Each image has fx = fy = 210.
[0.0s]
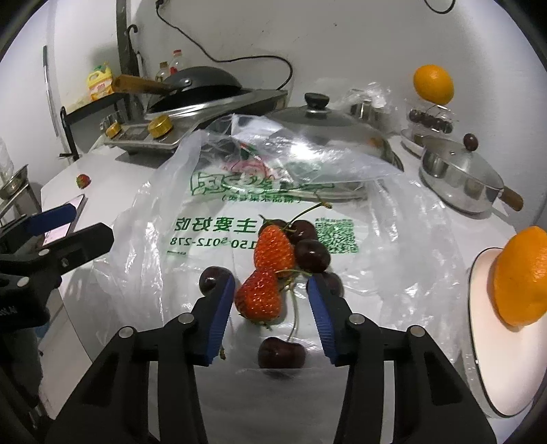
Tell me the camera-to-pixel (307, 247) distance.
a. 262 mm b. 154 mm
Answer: b
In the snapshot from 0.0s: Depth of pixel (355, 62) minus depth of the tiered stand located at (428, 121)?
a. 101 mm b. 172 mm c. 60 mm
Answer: a
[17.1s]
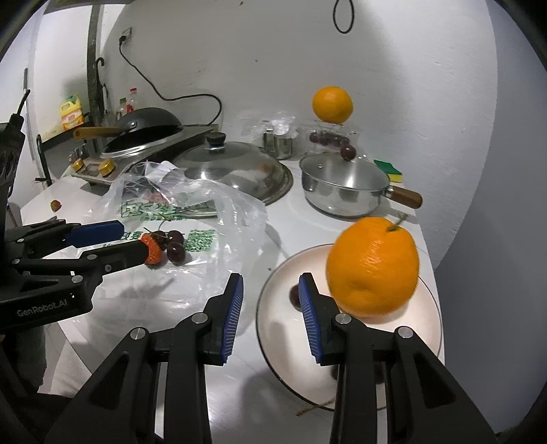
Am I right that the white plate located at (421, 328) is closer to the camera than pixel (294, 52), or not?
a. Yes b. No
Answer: a
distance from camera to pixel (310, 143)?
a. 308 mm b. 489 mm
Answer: b
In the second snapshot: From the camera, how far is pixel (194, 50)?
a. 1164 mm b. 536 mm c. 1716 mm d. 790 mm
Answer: b
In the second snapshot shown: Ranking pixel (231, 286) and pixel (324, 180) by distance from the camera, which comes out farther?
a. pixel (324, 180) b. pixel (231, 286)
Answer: a
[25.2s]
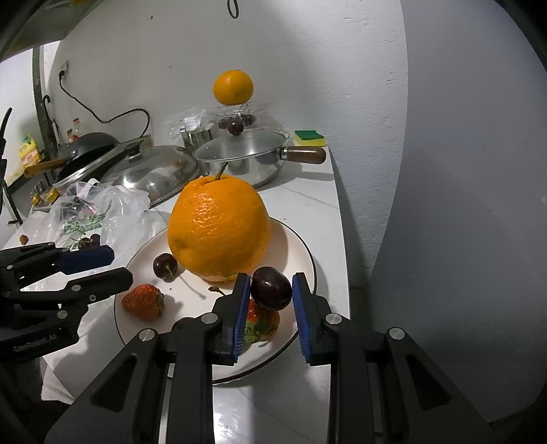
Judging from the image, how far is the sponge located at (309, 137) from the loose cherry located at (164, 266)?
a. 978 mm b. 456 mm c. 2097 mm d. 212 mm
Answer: b
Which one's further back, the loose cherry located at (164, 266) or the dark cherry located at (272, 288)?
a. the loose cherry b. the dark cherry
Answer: a
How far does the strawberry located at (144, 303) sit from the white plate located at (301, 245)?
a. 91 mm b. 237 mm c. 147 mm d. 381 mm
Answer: c
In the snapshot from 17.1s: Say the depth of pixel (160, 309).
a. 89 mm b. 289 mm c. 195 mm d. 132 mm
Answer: c
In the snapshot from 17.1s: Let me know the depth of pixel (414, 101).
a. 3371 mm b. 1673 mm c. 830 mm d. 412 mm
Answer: d
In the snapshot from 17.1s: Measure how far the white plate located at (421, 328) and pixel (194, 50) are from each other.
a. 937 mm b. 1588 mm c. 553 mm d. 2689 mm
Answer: a
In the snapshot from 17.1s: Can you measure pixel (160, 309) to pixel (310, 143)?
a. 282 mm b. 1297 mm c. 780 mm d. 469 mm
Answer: d
